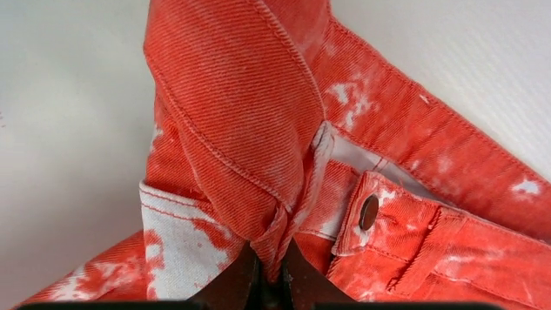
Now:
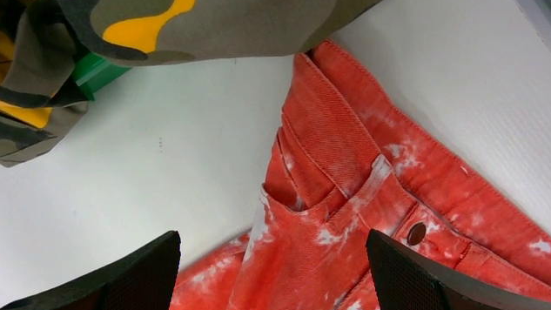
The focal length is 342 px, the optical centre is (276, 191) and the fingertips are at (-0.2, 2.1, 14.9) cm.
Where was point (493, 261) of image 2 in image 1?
[470, 224]
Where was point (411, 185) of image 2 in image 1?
[365, 139]
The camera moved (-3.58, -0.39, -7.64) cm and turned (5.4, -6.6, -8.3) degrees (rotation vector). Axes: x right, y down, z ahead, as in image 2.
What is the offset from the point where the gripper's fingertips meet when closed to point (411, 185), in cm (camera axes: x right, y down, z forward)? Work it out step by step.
Same point in image 1: (365, 139)
Lens distortion: small
Corrected for the turn = (365, 139) rotated by (-5.4, 6.6, 8.3) degrees = (412, 187)
Parallax in y = 187 − 185 = 2 px, too small to triangulate
Depth by eye ≈ 25.4 cm
Right of the camera = (x − centre x) × depth / focal length = (411 − 276) × 25.4 / 342 = 10.0 cm
Down from the camera = (y − centre y) × depth / focal length = (185 − 191) × 25.4 / 342 = -0.4 cm
Offset = (right, down, depth) − fingertips = (10.0, -0.4, 25.4) − (-0.2, 2.1, 14.9) = (10.2, -2.5, 10.5) cm
Between the fingers? no
